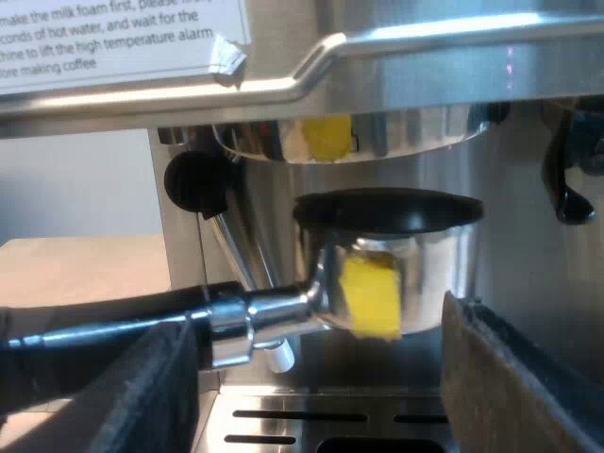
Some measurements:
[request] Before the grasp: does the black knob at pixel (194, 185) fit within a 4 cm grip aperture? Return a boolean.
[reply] true
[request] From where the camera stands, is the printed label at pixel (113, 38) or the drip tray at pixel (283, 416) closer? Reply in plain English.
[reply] Checking the printed label at pixel (113, 38) against the drip tray at pixel (283, 416), the one with less depth is the printed label.
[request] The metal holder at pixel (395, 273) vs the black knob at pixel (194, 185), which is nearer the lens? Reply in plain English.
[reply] Between the metal holder at pixel (395, 273) and the black knob at pixel (194, 185), the one that comes first in depth is the metal holder.
